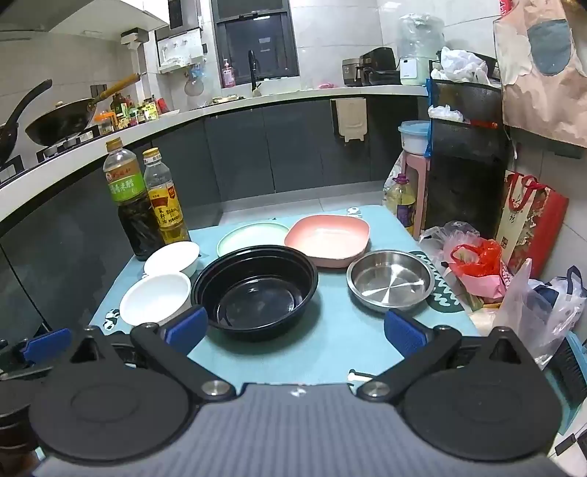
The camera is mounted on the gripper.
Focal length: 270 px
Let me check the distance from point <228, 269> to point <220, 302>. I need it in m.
0.051 m
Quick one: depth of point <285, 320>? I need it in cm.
29.0 cm
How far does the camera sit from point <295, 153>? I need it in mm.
1739 mm
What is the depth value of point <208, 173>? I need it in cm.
163.0 cm
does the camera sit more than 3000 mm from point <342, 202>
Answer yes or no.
no
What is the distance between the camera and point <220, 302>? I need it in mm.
386 mm
